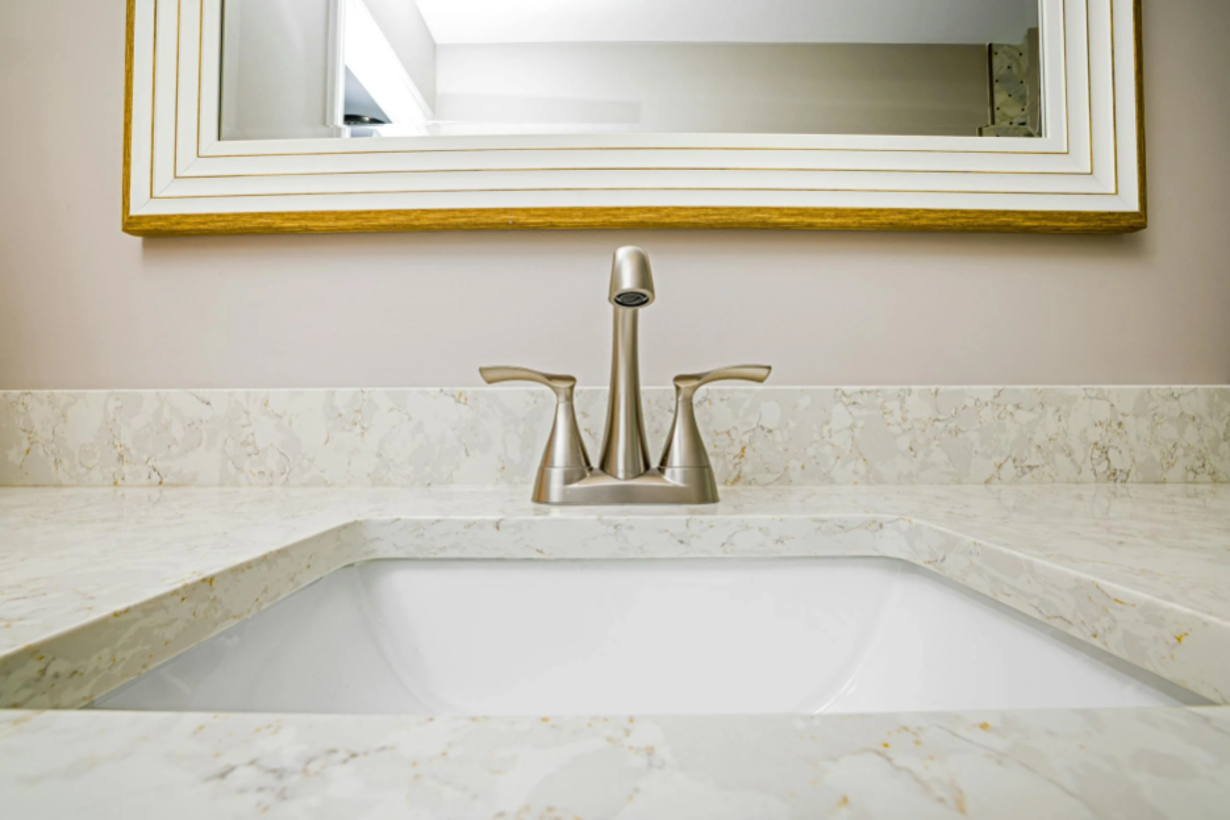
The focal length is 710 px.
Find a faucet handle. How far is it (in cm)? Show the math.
Location: (565, 417)
Edge pixels: (520, 367), (587, 474)
Apparent span = √((587 − 520)² + (474 − 367)²) = 126 px
True span ≈ 10.8 cm
Distance from the camera = focal length × true span / apparent span = 710 × 10.8 / 126 = 60.9 cm
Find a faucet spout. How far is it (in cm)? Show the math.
Location: (628, 369)
Edge pixels: (622, 479), (630, 248)
Apparent span = √((630 − 622)² + (479 − 248)²) = 231 px
True span ≈ 19.8 cm
Distance from the camera = focal length × true span / apparent span = 710 × 19.8 / 231 = 60.9 cm
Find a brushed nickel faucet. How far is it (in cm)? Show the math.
Location: (626, 419)
Edge pixels: (621, 503), (634, 248)
Apparent span = √((634 − 621)² + (503 − 248)²) = 255 px
True span ≈ 21.6 cm
Distance from the camera = focal length × true span / apparent span = 710 × 21.6 / 255 = 60.1 cm
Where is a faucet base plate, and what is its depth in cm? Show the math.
Location: (625, 488)
Edge pixels: (534, 488), (716, 487)
Apparent span = √((716 − 534)² + (488 − 487)²) = 182 px
True span ≈ 15.0 cm
Distance from the camera = focal length × true span / apparent span = 710 × 15.0 / 182 = 58.5 cm
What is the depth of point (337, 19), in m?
0.750
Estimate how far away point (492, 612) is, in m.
0.512
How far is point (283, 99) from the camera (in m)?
0.751
